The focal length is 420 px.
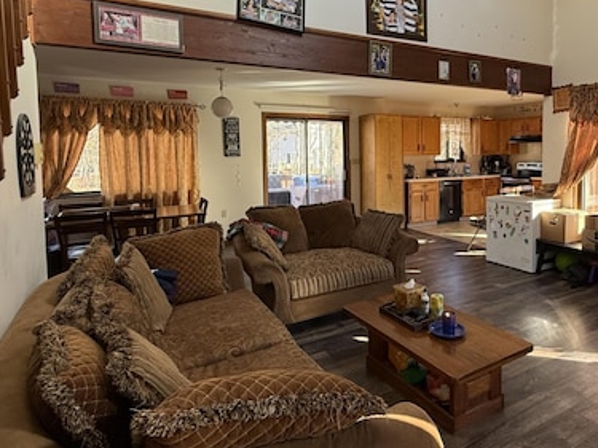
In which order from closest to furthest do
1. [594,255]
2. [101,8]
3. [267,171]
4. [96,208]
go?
[101,8] → [594,255] → [96,208] → [267,171]

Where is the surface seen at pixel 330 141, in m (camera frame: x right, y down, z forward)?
(0.58, -1.44, 7.10)

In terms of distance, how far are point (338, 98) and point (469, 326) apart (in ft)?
17.2

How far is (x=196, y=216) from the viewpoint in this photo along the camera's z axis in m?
5.21

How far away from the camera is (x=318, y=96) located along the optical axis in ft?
21.9

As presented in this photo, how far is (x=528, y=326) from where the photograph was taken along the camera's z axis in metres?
3.13

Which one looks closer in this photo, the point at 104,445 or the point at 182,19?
the point at 104,445

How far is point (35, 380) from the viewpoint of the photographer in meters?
1.25

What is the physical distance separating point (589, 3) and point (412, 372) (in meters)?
4.33

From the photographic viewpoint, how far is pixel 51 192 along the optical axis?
539 centimetres

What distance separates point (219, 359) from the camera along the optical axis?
7.05 ft

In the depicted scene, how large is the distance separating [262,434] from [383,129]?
20.6 feet

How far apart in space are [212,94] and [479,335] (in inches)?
196

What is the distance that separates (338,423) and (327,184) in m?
6.19

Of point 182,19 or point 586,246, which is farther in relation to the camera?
point 586,246

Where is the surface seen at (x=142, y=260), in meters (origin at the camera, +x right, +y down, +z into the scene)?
(-0.84, 0.18, 2.60)

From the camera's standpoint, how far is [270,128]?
664 cm

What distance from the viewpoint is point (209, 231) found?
3.11 meters

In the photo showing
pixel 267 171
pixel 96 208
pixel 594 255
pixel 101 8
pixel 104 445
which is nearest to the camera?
pixel 104 445

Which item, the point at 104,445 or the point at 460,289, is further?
the point at 460,289

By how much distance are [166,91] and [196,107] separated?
0.41 meters

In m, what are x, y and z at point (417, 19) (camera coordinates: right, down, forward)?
(1.11, -1.93, 3.67)

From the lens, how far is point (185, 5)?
2.99 meters
